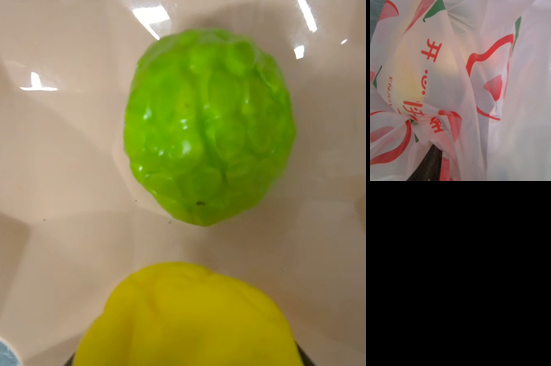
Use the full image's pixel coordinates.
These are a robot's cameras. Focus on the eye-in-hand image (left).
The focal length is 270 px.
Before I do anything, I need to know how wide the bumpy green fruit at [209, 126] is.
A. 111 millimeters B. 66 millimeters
B

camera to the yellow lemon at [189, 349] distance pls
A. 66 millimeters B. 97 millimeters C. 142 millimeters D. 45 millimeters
A

